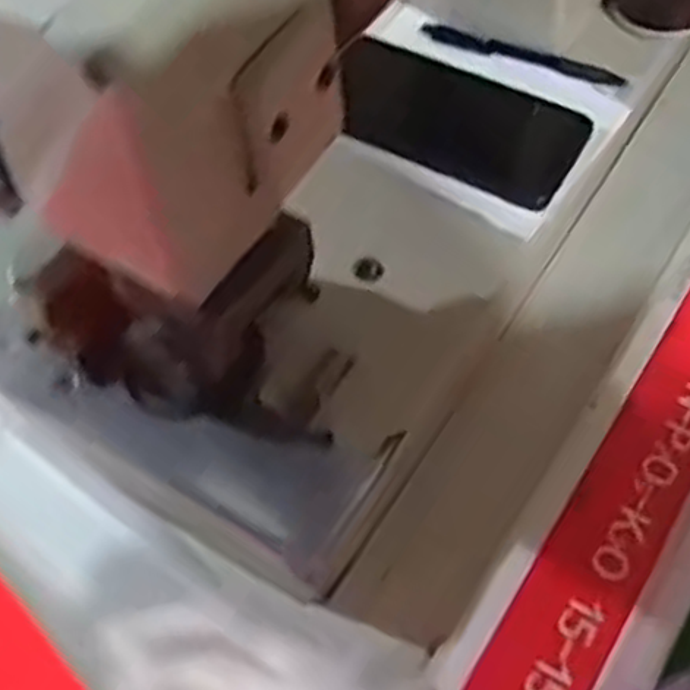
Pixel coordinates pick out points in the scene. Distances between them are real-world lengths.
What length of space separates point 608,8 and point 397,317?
26.1cm

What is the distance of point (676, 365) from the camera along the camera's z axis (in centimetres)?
56.0

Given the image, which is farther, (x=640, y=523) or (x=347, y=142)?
(x=347, y=142)

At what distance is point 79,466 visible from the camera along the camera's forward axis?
0.55 m

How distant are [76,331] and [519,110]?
28.5 centimetres

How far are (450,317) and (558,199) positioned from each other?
9.2cm

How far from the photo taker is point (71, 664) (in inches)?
19.11

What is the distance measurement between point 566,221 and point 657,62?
0.16m

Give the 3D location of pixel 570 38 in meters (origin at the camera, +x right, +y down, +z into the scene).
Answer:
(0.144, -0.196, 0.653)

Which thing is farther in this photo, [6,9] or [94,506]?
[94,506]

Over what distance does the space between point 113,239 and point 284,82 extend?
90mm

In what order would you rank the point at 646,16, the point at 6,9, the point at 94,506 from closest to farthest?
the point at 6,9 < the point at 94,506 < the point at 646,16

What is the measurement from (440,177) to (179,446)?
0.684 ft

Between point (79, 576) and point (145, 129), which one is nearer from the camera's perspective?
point (145, 129)

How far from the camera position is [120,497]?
536mm

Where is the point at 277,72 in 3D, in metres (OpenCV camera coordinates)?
(-0.025, -0.102, 0.381)

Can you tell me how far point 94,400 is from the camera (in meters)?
0.53

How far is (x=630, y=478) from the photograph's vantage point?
1.745 ft

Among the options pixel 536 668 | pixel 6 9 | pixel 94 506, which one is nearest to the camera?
pixel 6 9

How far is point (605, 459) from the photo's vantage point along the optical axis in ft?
1.76

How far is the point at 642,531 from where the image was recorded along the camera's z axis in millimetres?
520

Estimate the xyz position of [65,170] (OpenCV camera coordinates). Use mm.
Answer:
(-103, -64, 375)

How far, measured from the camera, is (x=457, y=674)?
48.7cm
